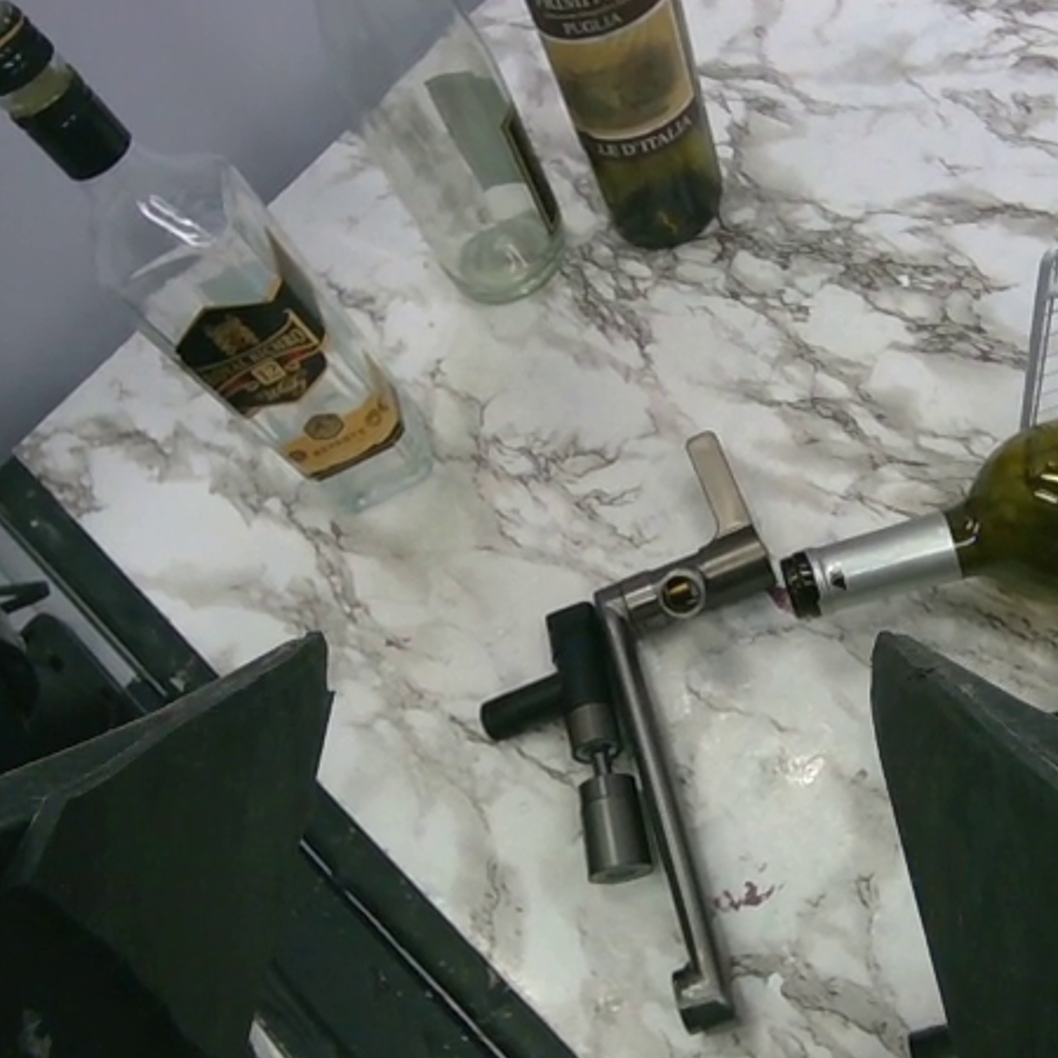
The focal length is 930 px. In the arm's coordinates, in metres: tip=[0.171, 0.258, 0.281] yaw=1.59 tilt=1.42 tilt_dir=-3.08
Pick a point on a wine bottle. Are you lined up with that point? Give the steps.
Wine bottle: pixel (612, 27)
Where the gripper would land if lowered vertically: (803, 916)
Gap right in the image ≈ -0.030 m
Gap up in the image ≈ 0.371 m
Image right, in the arm's axes = (cos(yaw), sin(yaw)) = (cos(1.59), sin(1.59)) = (-0.019, 1.000)
Image up, in the arm's axes = (-sin(yaw), cos(yaw)) = (-1.000, -0.019)
Move = gap right × image right + gap up × image up = -0.030 × (-0.019, 1.000) + 0.371 × (-1.000, -0.019) = (-0.370, -0.037) m
Goal = tip + move = (0.171, 0.258) + (-0.370, -0.037) = (-0.199, 0.221) m
Distance to move = √((-0.370)² + (-0.037)²) = 0.372 m
Lined up (within 0.02 m)? 0.372 ≥ 0.02, so no
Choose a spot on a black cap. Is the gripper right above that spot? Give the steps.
Black cap: pixel (1, 50)
Where the gripper would land if lowered vertically: (803, 916)
Gap right in the image ≈ -0.207 m
Gap up in the image ≈ 0.242 m
Image right, in the arm's axes = (cos(yaw), sin(yaw)) = (cos(1.59), sin(1.59)) = (-0.019, 1.000)
Image up, in the arm's axes = (-sin(yaw), cos(yaw)) = (-1.000, -0.019)
Move = gap right × image right + gap up × image up = -0.207 × (-0.019, 1.000) + 0.242 × (-1.000, -0.019) = (-0.238, -0.212) m
Goal = tip + move = (0.171, 0.258) + (-0.238, -0.212) = (-0.067, 0.046) m
Distance to move = √((-0.238)² + (-0.212)²) = 0.319 m
Lined up (within 0.02 m)? 0.319 ≥ 0.02, so no
